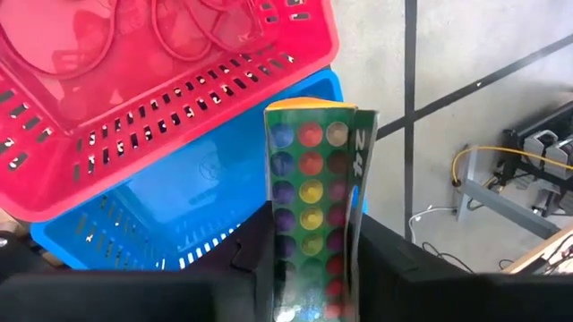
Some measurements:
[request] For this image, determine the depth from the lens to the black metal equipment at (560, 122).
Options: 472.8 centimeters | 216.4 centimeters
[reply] 216.4 centimeters
